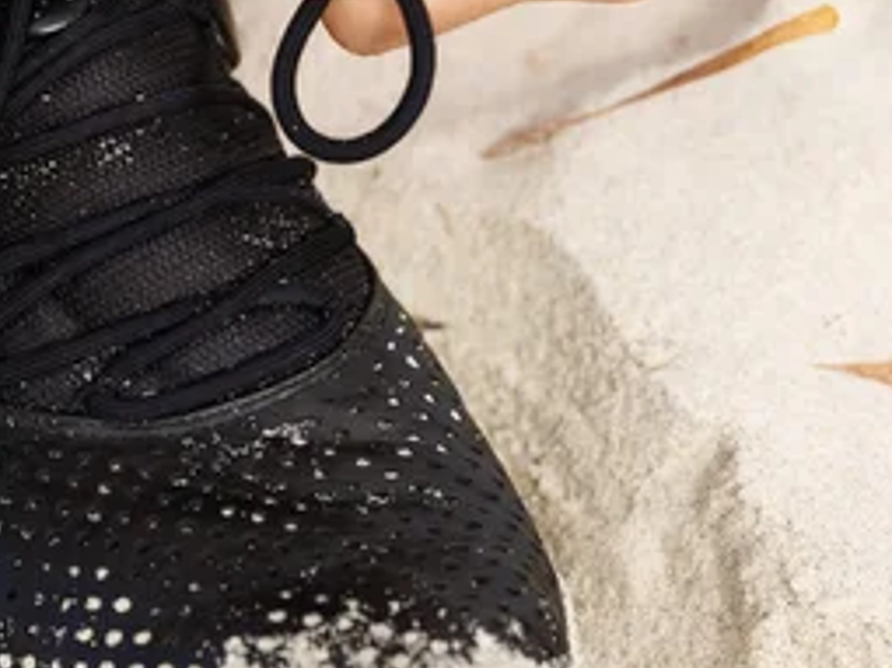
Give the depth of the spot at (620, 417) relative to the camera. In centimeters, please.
47.4 centimeters
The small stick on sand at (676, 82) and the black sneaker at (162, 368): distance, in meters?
0.134 meters
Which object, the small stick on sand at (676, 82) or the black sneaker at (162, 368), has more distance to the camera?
the small stick on sand
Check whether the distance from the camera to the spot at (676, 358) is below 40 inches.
yes
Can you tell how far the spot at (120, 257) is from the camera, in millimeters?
449 millimeters
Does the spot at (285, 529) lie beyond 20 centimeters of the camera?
yes
